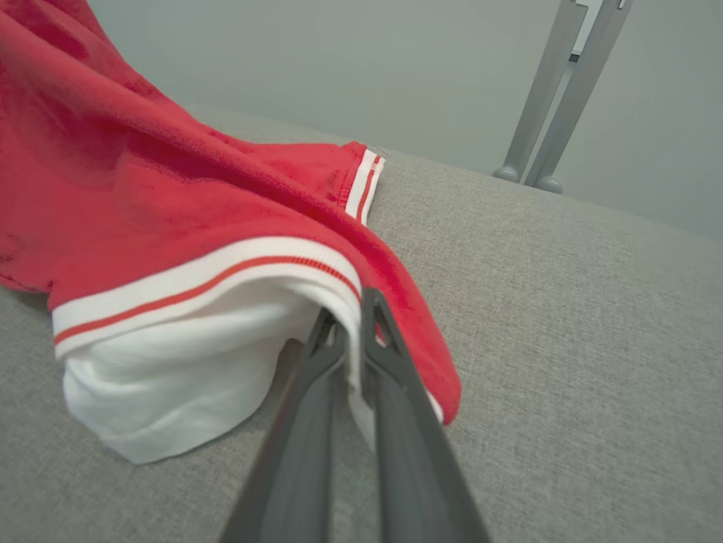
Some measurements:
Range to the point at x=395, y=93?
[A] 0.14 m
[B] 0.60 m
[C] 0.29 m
B
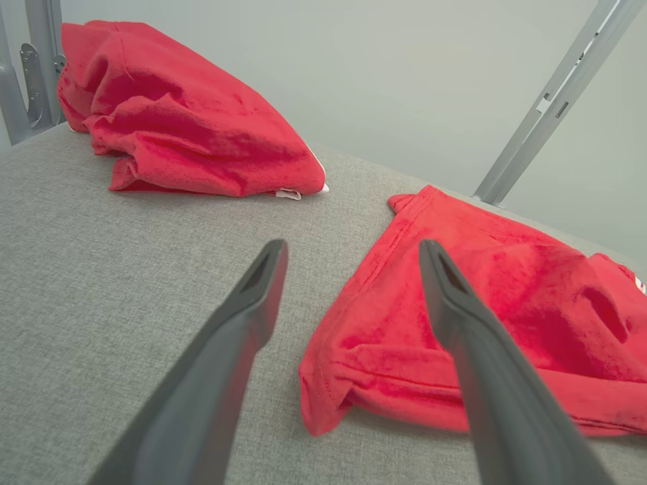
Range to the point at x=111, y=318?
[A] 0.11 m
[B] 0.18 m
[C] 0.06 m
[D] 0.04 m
B
